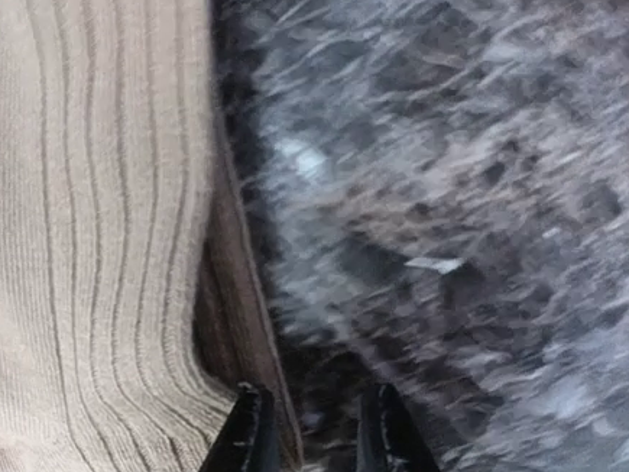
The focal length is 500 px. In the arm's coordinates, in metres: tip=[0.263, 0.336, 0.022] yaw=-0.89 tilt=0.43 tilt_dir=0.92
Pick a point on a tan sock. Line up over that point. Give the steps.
Tan sock: at (46, 122)
Going straight down, the gripper lands at: (327, 381)
Offset right in the picture ≈ -0.050 m
Offset up in the picture ≈ 0.049 m
Picture right, in the arm's axes = (cos(yaw), sin(yaw)) = (cos(-0.89), sin(-0.89)) = (0.629, -0.777)
Picture up, in the arm's axes = (-sin(yaw), cos(yaw)) = (0.777, 0.629)
Move = offset right × picture right + offset up × picture up = -0.050 × (0.629, -0.777) + 0.049 × (0.777, 0.629) = (0.007, 0.070) m
Target = tip + move = (0.263, 0.336) + (0.007, 0.070) = (0.270, 0.406) m
Distance to move = √(0.007² + 0.070²) = 0.070 m
Lined up to begin with (within 0.02 m)? 0.070 ≥ 0.02, so no
